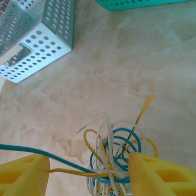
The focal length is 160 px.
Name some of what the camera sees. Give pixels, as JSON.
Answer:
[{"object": "cables", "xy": [116, 149]}]

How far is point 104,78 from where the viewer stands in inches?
9.24

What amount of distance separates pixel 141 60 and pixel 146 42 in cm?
2.7

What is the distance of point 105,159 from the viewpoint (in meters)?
0.120

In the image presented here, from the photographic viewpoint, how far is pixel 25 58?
12.43 inches

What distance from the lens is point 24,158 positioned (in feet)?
0.255

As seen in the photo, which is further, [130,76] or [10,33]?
[10,33]

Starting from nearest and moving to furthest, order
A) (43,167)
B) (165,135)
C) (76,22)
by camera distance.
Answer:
(43,167), (165,135), (76,22)

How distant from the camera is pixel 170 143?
6.01 inches

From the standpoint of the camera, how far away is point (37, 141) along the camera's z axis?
0.264 m

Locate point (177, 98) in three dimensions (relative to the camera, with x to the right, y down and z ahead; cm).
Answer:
(8.0, 0.0, 16.6)

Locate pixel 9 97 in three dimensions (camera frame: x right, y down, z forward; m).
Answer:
(-0.228, -0.002, 0.398)

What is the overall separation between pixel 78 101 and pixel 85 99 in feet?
0.045

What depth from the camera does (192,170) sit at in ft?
0.232

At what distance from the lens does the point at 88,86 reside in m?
0.247

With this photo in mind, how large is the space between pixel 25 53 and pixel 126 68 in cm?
22.8

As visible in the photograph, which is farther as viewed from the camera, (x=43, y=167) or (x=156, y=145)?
(x=156, y=145)

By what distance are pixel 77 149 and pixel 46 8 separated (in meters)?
0.237
